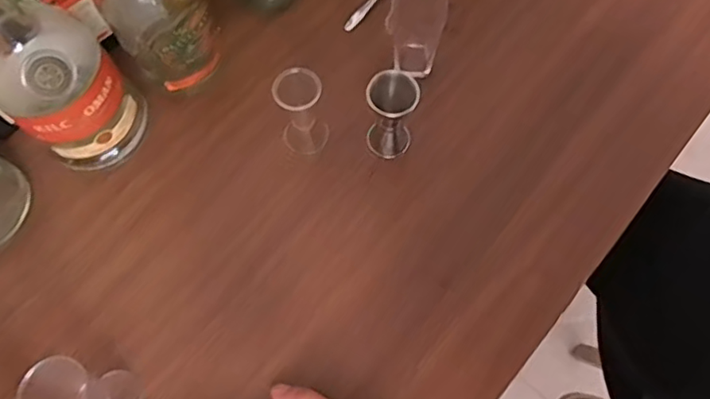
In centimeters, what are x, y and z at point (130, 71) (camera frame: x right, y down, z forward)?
(-22.0, -12.6, 54.5)

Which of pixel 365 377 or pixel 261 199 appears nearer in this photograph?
pixel 365 377

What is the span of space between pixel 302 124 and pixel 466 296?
0.212 meters

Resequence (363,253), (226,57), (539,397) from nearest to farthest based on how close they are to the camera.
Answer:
1. (363,253)
2. (226,57)
3. (539,397)

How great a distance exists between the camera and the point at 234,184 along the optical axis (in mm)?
538

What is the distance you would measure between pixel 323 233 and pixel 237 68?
0.640ft

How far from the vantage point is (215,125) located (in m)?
0.555

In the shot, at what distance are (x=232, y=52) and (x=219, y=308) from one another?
0.261 meters

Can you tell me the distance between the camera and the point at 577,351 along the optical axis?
121.9 cm

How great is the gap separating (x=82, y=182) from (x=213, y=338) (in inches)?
7.74

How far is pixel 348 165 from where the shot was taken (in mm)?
536

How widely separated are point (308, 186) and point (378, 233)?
80 millimetres

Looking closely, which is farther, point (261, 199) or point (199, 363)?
point (261, 199)

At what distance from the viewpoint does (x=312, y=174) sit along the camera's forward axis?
53.5cm

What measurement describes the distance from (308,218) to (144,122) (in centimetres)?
19.0

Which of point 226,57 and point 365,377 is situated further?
point 226,57

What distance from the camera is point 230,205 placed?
532 mm

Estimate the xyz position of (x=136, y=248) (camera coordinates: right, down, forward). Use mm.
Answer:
(-201, 45, 519)

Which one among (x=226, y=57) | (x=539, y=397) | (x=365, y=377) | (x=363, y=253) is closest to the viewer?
(x=365, y=377)

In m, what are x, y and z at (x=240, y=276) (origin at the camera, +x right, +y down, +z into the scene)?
(-0.103, 0.069, 0.510)

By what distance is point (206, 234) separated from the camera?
0.525 metres

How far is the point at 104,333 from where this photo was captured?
487mm

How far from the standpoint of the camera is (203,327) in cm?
49.5
